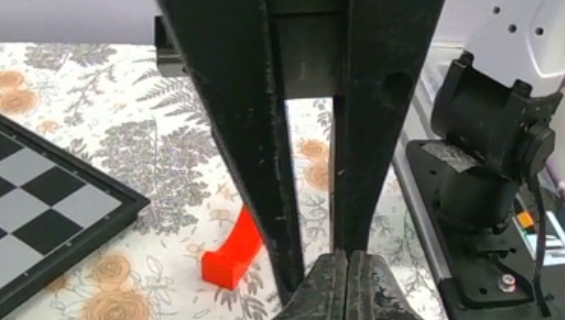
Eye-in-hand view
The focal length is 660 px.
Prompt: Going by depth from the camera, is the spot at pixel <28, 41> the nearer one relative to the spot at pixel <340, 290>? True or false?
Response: false

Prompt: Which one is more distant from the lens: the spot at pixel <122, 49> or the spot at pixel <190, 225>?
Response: spot at pixel <122, 49>

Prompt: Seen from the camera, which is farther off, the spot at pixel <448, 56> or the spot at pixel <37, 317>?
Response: spot at pixel <448, 56>

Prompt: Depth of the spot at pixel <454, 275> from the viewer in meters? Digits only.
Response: 0.493

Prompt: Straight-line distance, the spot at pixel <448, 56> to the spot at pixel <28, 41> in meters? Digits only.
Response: 0.472

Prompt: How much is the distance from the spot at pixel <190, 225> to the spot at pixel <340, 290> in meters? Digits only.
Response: 0.428

